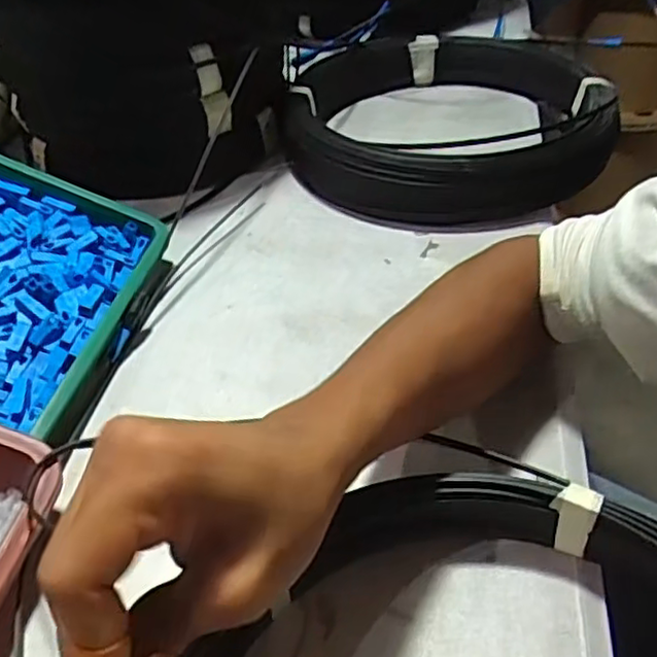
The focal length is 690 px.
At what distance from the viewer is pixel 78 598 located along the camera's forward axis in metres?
0.20

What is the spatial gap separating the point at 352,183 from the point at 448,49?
0.901 feet

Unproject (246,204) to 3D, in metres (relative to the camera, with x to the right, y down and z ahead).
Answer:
(-0.072, -0.108, 0.601)

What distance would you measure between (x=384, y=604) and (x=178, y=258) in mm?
326

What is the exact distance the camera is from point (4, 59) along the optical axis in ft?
1.88

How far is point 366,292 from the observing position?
1.689ft

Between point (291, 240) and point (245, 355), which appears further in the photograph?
point (291, 240)

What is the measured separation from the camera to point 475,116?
71.4 centimetres

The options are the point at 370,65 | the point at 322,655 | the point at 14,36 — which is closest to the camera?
the point at 322,655

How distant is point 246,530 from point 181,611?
3.4 cm

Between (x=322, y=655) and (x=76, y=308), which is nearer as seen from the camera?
(x=322, y=655)

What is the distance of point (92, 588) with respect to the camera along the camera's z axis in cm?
20.0

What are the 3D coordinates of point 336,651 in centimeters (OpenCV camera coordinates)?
(0.4, 15.1, 32.2)

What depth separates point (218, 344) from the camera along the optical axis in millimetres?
484

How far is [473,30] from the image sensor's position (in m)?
0.88

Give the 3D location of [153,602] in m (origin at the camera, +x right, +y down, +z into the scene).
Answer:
(-0.060, 0.094, 0.236)

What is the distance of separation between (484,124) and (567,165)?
18.6cm

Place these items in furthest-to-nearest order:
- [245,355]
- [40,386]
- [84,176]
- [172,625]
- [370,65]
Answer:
[370,65]
[84,176]
[245,355]
[40,386]
[172,625]

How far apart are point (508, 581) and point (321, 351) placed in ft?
0.63

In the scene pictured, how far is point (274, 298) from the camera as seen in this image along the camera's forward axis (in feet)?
1.70

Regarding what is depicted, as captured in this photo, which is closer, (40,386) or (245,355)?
(40,386)

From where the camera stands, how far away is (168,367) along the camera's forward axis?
468mm

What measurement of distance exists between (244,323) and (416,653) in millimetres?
259
